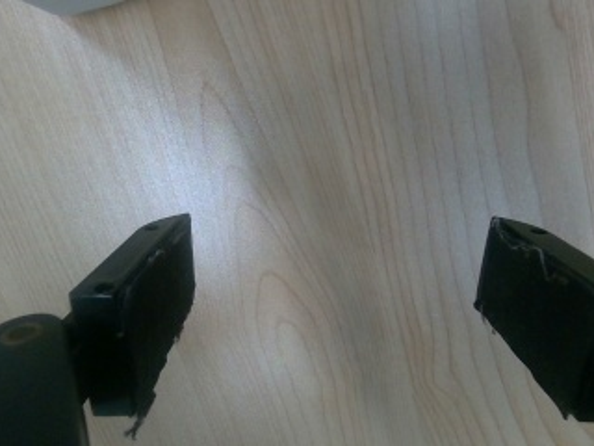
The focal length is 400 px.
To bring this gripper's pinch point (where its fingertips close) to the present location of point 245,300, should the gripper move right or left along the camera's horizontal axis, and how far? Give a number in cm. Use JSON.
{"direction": "left", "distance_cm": 3.0}

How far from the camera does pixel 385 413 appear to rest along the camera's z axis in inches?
7.10

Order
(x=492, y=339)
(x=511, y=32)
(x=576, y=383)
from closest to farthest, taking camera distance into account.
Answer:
(x=576, y=383)
(x=511, y=32)
(x=492, y=339)

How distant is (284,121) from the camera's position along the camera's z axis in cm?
15.2

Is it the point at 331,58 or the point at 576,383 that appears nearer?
the point at 576,383

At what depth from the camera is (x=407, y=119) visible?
152mm

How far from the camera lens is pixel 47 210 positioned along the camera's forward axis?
159mm

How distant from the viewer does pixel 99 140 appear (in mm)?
153

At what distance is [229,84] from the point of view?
0.149m

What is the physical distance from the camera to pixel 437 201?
0.521ft

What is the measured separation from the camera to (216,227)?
16.1 cm

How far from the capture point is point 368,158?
0.508ft

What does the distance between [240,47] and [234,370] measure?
13.1 centimetres

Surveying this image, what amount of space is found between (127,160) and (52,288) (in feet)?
0.210

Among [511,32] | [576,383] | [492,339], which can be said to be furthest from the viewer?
[492,339]

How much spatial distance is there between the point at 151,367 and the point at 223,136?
0.098m

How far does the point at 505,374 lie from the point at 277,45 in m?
0.166

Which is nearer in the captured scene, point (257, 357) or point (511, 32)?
point (511, 32)

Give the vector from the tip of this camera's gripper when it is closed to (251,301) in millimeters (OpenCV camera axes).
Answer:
(-28, 26, 56)

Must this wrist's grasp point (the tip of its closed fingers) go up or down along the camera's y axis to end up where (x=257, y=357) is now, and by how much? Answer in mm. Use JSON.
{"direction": "down", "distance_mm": 52}

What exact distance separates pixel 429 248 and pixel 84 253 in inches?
5.52

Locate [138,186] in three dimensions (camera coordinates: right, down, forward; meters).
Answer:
(-0.062, -0.014, 0.157)

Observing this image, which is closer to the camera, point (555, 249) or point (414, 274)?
point (555, 249)

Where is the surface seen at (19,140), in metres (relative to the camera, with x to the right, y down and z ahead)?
(-0.106, -0.032, 0.153)

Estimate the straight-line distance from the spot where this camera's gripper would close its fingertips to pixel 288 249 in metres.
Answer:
0.052

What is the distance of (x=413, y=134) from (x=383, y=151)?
0.042ft

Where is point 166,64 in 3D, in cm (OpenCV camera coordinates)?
(-4.8, -5.8, 14.7)
